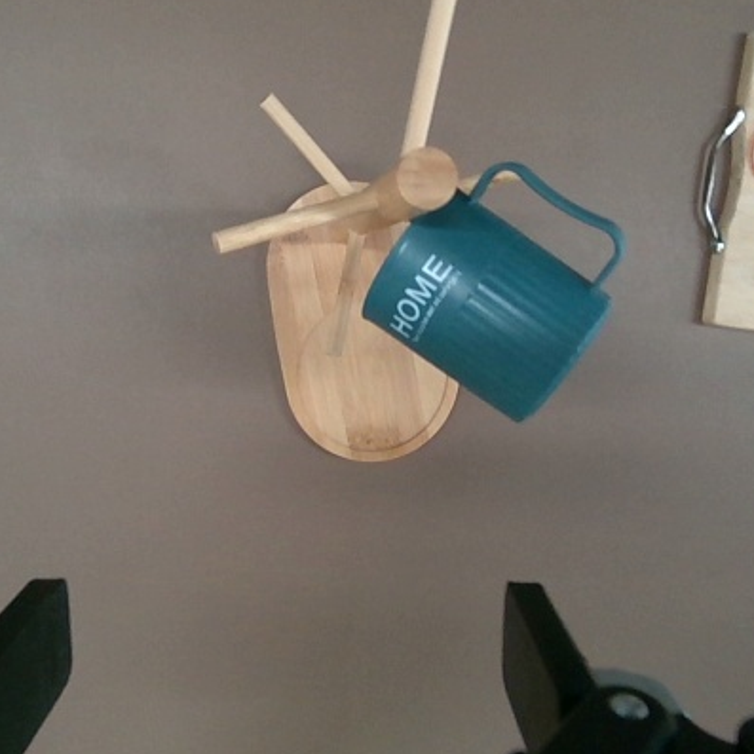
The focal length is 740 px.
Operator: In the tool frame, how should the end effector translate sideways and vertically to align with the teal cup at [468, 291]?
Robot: Right by 7 centimetres / up by 7 centimetres
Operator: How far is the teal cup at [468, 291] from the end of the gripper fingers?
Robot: Roughly 20 centimetres
